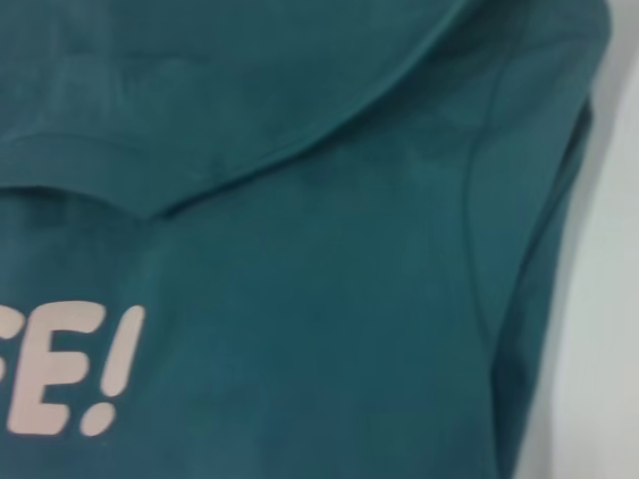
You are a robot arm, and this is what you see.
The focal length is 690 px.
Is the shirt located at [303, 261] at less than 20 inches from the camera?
Yes.
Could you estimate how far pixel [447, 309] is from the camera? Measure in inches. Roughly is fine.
Approximately 10 inches.
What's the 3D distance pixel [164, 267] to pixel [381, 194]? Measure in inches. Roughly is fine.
Approximately 4 inches.
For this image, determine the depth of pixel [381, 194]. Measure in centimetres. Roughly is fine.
Approximately 27 centimetres.
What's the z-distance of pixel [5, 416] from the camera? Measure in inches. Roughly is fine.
Approximately 11 inches.
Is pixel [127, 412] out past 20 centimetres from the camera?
Yes.
